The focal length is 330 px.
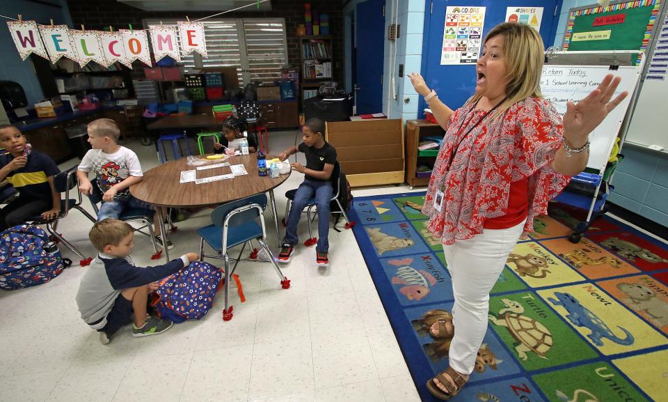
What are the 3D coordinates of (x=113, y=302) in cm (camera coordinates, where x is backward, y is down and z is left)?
(-186, 57, 125)

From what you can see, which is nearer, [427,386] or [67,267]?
[427,386]

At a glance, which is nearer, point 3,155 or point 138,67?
point 3,155

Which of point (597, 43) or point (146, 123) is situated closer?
point (597, 43)

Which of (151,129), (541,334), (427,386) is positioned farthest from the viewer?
(151,129)

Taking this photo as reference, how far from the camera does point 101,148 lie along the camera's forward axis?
7.98 ft

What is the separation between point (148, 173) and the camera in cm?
270

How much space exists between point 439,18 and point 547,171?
9.82 feet

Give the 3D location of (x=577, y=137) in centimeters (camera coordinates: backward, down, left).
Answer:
(-88, -17, -65)

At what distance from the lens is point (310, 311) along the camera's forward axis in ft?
6.92

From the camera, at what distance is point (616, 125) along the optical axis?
2527mm

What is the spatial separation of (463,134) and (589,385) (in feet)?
4.64

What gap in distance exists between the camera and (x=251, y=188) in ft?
7.41

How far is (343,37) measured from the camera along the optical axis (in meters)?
6.70

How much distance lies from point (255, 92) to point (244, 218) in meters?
5.24

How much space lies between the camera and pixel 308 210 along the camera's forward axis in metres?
2.84

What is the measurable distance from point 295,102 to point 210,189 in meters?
4.82

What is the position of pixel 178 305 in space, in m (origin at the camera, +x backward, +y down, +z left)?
(-1.99, 0.64, 0.95)

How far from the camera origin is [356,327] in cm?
196

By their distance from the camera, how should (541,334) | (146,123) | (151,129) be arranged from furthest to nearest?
(146,123) > (151,129) > (541,334)

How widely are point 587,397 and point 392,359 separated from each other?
90 cm

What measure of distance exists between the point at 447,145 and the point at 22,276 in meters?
2.98

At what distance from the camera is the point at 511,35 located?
103 centimetres
